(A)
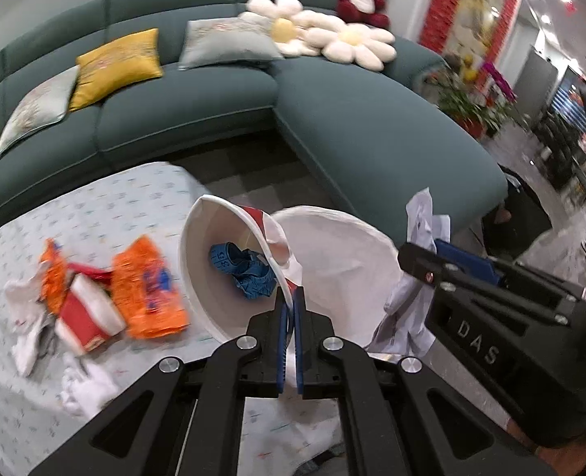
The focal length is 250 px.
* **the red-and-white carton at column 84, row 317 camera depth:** 21.7 centimeters.
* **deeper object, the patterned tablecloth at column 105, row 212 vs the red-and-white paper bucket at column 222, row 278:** The patterned tablecloth.
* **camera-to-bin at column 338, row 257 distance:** 44.5 centimeters.
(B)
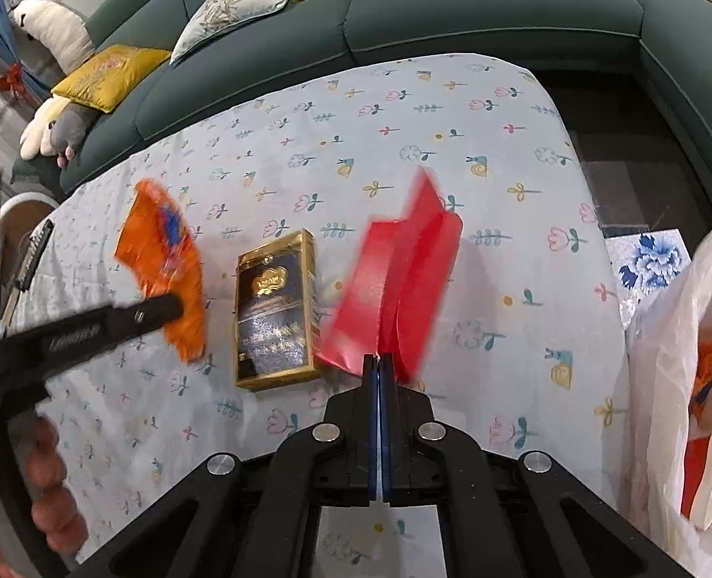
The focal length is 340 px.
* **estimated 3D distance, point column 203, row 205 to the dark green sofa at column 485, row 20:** 64.8 centimeters.
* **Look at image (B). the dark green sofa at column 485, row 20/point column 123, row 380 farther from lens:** The dark green sofa at column 485, row 20.
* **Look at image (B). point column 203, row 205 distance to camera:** 29.3 centimeters.
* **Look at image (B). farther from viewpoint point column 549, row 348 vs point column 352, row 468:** Point column 549, row 348.
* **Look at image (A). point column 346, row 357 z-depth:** 7.3 centimeters.
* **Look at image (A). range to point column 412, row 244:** 14.2 centimeters.
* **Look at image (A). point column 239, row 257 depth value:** 15.3 centimeters.
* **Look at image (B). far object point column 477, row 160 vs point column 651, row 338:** Point column 477, row 160.
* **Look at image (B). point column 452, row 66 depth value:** 26.4 centimeters.
